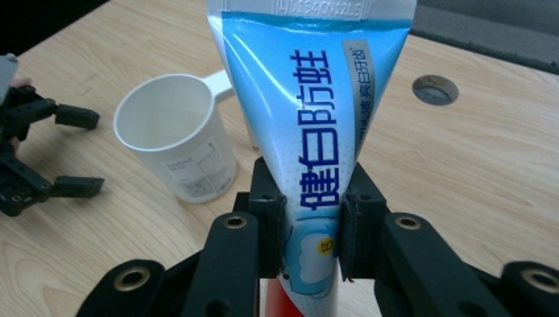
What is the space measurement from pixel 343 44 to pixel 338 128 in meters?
0.03

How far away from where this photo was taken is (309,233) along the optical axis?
0.271 ft

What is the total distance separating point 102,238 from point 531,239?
36.8cm

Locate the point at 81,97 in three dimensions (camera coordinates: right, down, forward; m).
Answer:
(-0.260, -0.080, 0.374)

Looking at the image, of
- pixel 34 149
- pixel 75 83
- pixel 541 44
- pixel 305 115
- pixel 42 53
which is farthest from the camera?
pixel 541 44

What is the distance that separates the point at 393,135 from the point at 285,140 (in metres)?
0.25

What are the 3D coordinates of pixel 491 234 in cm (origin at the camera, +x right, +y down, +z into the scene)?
(17.5, 6.3, 23.5)

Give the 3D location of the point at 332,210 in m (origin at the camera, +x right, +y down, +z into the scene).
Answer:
(0.015, 0.015, 0.082)

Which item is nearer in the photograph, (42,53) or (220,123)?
(220,123)

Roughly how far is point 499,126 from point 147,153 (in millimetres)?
332

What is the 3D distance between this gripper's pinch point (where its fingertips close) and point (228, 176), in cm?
16.2

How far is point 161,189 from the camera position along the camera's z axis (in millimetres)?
287

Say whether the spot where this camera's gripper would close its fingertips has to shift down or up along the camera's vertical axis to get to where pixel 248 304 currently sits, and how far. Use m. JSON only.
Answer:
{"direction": "down", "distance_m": 0.018}

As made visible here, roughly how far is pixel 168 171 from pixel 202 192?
46mm

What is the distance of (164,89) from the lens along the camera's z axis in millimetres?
237

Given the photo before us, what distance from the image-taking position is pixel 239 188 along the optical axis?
278mm

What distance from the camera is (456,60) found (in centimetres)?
35.0

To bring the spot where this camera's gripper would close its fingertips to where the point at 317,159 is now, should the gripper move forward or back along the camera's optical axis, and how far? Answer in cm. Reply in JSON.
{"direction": "back", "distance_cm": 3.3}

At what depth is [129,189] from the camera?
291mm

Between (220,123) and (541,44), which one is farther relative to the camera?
(541,44)

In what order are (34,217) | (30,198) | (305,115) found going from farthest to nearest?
(34,217) > (30,198) > (305,115)

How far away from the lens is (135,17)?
47.1cm

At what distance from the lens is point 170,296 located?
2.41 inches

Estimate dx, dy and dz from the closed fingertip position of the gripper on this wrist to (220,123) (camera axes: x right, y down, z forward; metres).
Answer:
(-0.056, -0.034, 0.118)

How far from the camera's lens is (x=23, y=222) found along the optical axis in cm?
27.7

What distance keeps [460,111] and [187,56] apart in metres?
0.35

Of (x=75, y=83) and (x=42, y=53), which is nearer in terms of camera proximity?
(x=75, y=83)
